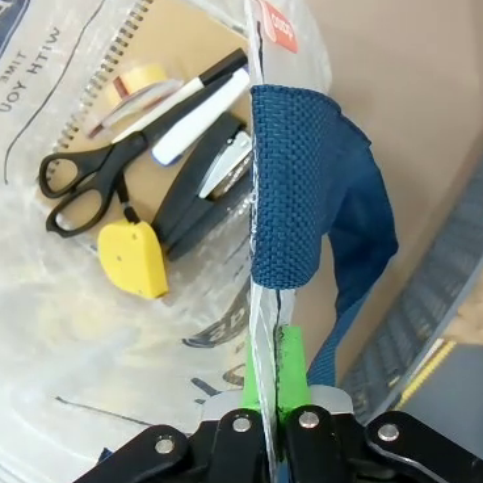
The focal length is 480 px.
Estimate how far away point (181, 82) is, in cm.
37.2
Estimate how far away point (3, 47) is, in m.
0.390
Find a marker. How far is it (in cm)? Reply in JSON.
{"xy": [200, 110], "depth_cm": 33.9}
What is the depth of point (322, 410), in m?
0.107
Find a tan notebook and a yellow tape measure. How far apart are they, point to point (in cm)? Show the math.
Tan notebook: pixel (158, 43), depth ~ 36.9 cm
Yellow tape measure: pixel (135, 259), depth ~ 35.3 cm
Gap in the image plane ~ 18.0 cm
Depth gap = 36.9 - 35.3 = 1.6 cm
Straight-line distance = sqrt(gap in the image plane**2 + depth gap**2) = sqrt(18.0**2 + 1.6**2) = 18.1 cm
